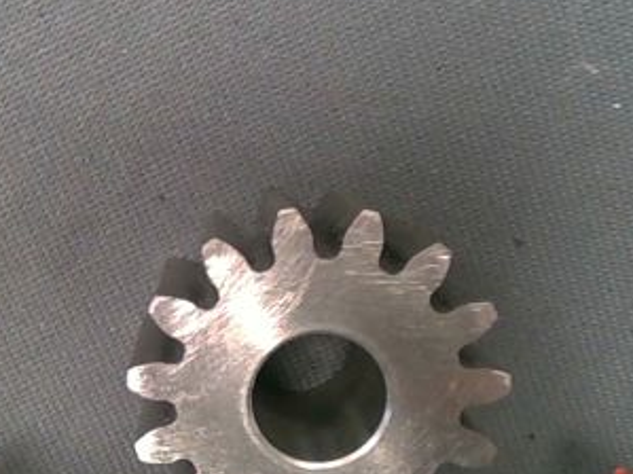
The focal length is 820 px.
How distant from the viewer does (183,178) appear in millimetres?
108

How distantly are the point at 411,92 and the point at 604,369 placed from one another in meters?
0.05

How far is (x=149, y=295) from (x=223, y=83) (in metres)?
0.03

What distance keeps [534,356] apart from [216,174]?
5.1 centimetres

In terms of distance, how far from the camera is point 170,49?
0.10 metres

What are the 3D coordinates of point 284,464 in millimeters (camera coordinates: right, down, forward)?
(-4, 26, 91)

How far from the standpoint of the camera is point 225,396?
9.0 cm

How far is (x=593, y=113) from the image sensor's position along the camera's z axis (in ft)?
0.37

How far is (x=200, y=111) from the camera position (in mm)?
107

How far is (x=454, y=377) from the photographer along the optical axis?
9.3cm

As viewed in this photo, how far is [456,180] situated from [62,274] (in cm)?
5.4

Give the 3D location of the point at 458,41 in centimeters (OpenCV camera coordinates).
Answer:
(1.8, -2.5, 11.0)

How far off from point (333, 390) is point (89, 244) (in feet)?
0.12

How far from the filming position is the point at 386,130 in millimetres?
110

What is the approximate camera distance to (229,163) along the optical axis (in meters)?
0.11

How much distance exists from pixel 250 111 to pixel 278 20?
12 millimetres

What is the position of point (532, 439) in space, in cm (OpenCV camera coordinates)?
(3.1, 2.9, 11.9)

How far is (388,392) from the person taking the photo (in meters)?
0.09
